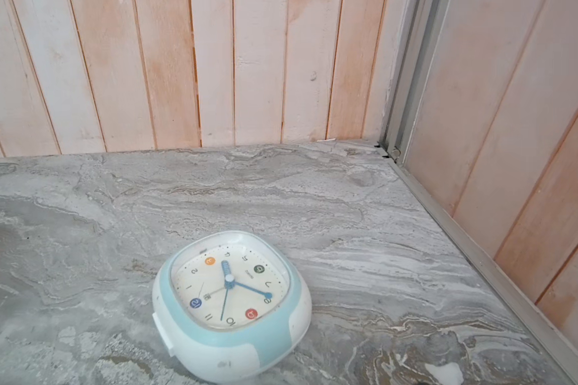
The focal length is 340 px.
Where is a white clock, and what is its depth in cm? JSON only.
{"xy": [231, 294], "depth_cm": 22.2}
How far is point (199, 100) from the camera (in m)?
0.45
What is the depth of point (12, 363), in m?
0.23
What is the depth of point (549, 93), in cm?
27.9
